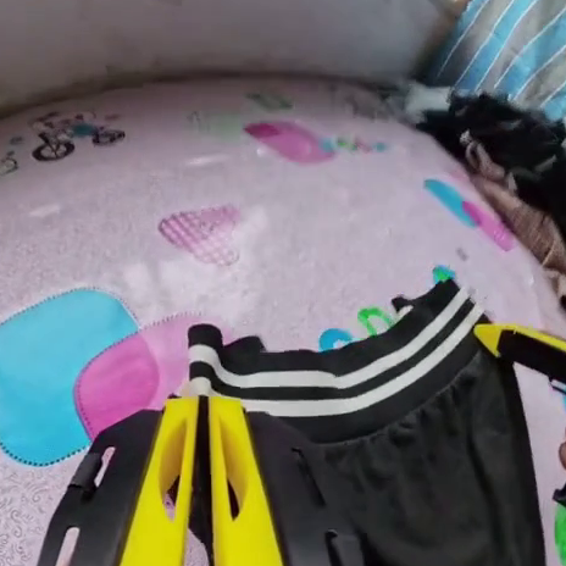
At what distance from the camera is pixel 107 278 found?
0.299 meters

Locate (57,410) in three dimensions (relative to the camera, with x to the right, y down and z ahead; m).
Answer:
(-0.166, 0.087, 0.203)

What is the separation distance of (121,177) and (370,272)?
0.329m

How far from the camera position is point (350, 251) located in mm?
447

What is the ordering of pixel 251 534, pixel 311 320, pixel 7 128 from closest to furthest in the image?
1. pixel 251 534
2. pixel 311 320
3. pixel 7 128

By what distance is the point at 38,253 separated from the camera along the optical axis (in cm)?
29.6

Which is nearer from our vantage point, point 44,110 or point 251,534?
point 251,534

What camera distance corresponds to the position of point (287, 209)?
461mm

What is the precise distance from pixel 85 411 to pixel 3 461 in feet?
0.249

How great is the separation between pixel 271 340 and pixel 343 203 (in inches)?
11.37

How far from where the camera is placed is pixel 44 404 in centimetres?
20.2

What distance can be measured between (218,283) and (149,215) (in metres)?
0.123

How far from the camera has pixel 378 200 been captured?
57.1 centimetres

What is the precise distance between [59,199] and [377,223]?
424 mm

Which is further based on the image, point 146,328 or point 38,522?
point 146,328

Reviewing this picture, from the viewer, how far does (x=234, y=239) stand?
38.8 centimetres

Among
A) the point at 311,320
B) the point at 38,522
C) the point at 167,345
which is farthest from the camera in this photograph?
the point at 311,320

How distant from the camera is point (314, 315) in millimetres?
352

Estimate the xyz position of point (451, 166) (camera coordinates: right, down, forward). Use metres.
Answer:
(0.463, -0.339, 0.910)

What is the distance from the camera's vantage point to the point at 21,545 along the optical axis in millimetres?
129

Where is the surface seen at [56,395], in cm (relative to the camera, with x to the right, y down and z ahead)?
(-17.1, 7.7, 21.0)

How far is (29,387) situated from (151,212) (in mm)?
238

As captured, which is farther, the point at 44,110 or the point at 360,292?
the point at 44,110
